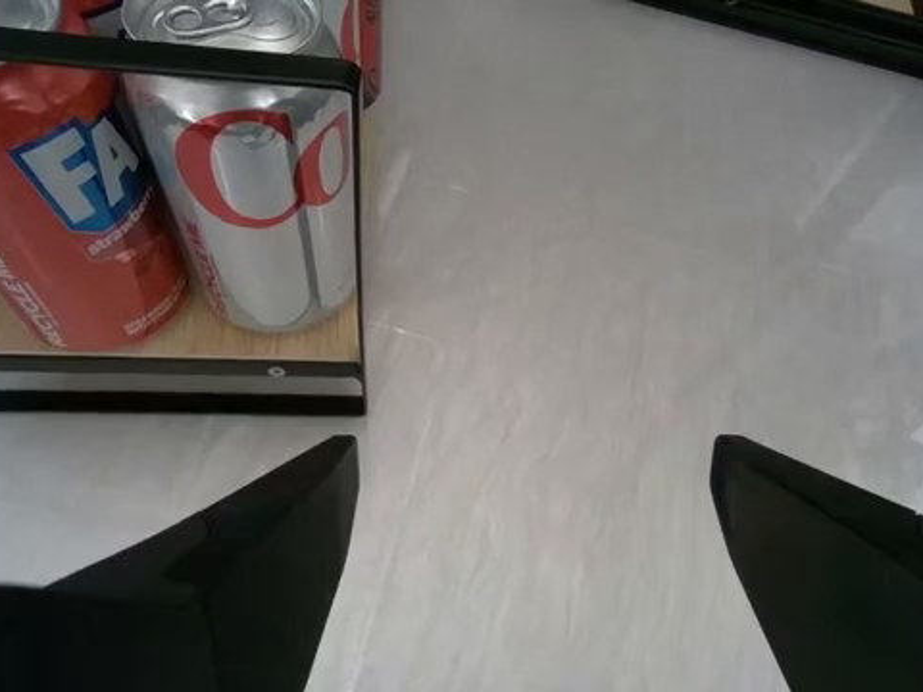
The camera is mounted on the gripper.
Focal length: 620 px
1. Which way should you move, and how far in each direction, so you point directly at the can at (2,141) in inches?
Go 5.2in left and 2.1in up.
2. How far does the hand need to go straight ahead to be even with the can at (2,141) in inches?
2.8in from the fingertips.
